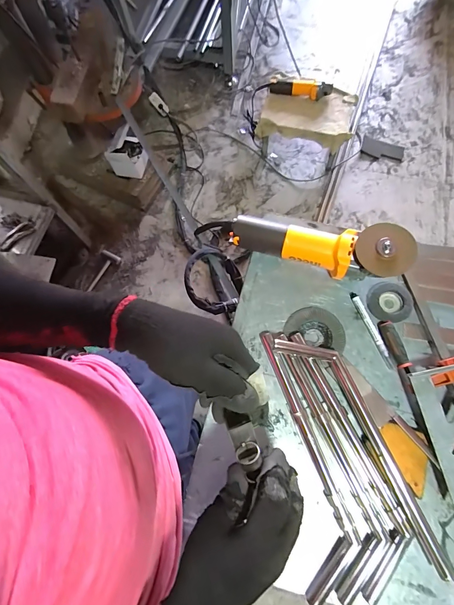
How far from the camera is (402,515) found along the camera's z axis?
434mm

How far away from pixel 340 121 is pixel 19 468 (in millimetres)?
1673

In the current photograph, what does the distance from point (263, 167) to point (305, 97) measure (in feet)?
1.190

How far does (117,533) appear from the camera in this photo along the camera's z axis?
272 mm

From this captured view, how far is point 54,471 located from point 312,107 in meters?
1.669

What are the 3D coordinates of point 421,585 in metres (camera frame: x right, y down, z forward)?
(0.257, 0.374, 0.426)

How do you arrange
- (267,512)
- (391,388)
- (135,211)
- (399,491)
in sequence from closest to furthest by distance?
(267,512), (399,491), (391,388), (135,211)

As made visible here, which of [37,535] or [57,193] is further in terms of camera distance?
[57,193]

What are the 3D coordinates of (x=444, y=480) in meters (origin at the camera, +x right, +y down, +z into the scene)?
(0.306, 0.251, 0.455)

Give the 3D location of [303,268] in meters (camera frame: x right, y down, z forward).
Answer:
(0.134, -0.060, 0.564)

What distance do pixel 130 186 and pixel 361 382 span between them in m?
1.472

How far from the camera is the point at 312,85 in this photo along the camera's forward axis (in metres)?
1.431

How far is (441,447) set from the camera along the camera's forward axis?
0.442m

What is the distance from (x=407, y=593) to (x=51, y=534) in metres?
0.468

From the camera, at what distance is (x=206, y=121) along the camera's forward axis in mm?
1834

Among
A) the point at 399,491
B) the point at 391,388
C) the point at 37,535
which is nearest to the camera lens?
the point at 37,535

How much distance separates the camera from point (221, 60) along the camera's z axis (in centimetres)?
183.5

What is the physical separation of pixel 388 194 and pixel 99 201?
1472 millimetres

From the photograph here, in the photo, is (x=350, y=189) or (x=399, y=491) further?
(x=350, y=189)

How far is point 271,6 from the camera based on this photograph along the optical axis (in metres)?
2.076

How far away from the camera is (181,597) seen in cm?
28.9

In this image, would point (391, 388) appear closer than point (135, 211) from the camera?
Yes

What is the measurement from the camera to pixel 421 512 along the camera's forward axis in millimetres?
435
